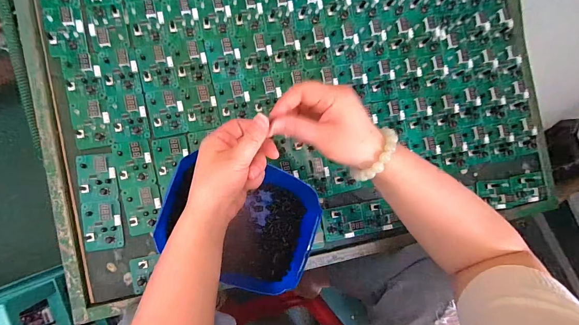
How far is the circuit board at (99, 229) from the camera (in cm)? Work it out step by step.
Opposite edges: (102, 201), (102, 250)
Actual span ≈ 7.1 cm
Span in pixels = 250 - 201 = 49 px
Focal length ≈ 300 px
Depth = focal length · actual span / span in pixels = 300 · 7.1 / 49 = 43.5 cm
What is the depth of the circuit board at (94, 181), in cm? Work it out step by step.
Opposite edges: (90, 154), (97, 199)
Actual span ≈ 6.6 cm
Span in pixels = √((97 - 90)² + (199 - 154)²) = 46 px
Depth = focal length · actual span / span in pixels = 300 · 6.6 / 46 = 43.0 cm
